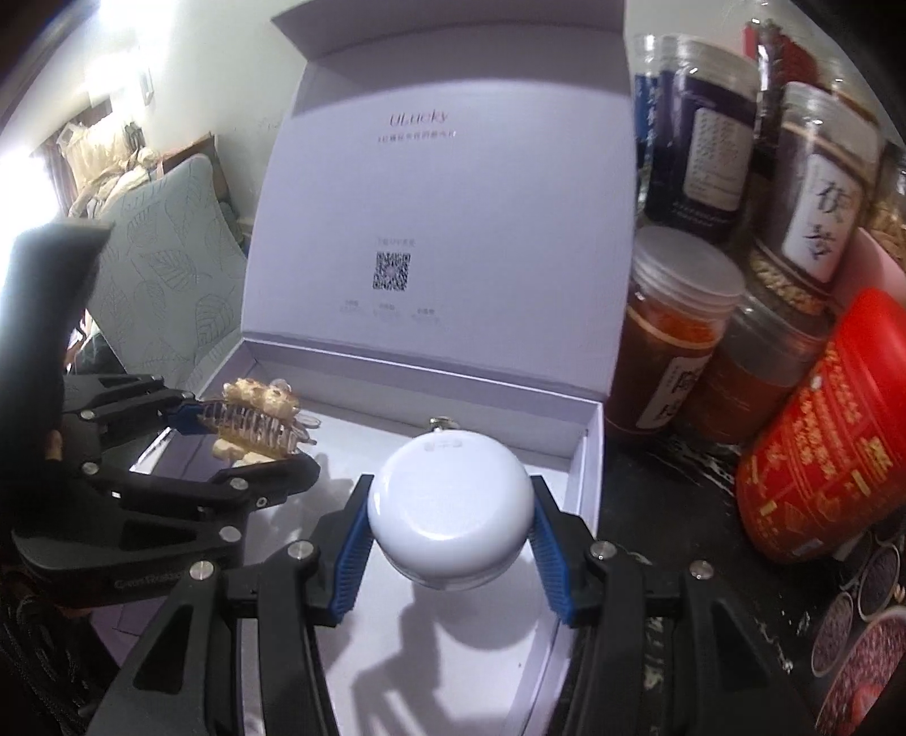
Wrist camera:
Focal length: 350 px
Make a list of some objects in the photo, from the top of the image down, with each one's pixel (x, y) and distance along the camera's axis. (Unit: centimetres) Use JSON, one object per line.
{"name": "white cardboard box", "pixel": [443, 222], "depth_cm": 15.1}
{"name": "clear plastic jar", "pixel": [684, 291], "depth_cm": 11.7}

